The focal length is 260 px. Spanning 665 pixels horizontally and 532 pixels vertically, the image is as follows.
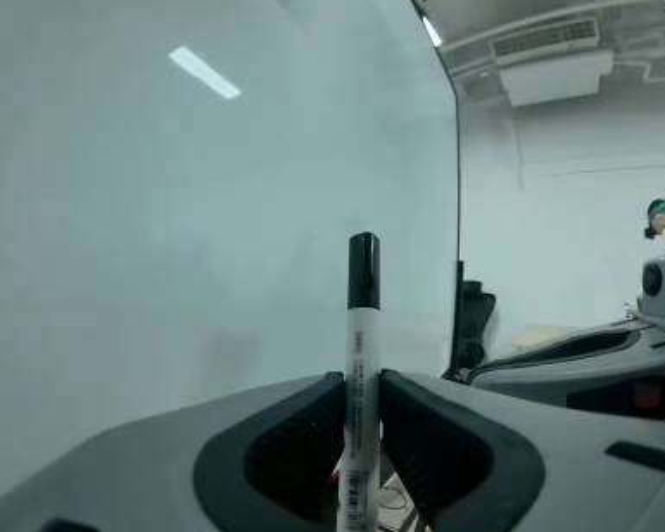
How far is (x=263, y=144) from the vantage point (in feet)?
0.60

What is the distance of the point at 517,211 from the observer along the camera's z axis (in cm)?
207.5

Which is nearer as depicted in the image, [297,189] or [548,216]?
[297,189]

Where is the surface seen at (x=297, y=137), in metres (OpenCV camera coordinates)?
(-0.031, -0.111, 0.209)

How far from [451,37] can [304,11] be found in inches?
109.74

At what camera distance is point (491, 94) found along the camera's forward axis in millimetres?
2153

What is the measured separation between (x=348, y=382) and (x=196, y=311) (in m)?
0.10

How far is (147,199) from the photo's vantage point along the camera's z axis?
0.415ft

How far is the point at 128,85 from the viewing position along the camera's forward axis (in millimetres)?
105

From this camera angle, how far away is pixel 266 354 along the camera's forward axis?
20.0 centimetres

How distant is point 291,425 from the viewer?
2.99 inches

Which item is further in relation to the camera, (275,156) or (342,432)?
(275,156)

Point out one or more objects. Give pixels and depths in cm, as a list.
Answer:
- whiteboard marker [360, 391]: 11.2 cm

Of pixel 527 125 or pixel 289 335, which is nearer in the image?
pixel 289 335

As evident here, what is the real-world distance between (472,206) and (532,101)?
4.054 feet

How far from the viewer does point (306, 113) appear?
214mm

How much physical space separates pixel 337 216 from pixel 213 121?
0.478 ft

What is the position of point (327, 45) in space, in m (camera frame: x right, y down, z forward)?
(-0.009, -0.236, 0.225)
